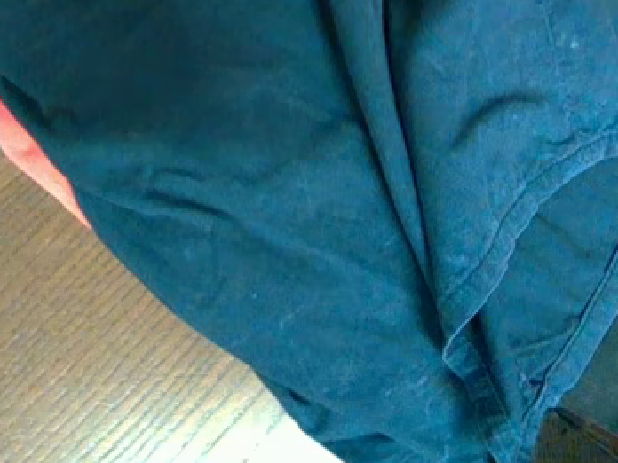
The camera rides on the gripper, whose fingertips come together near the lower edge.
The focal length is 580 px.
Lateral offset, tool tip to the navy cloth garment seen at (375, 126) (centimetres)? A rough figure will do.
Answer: Looks like 5 centimetres right.
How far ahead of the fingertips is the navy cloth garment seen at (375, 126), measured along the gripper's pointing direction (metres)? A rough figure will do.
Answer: 0.14 metres in the pointing direction.
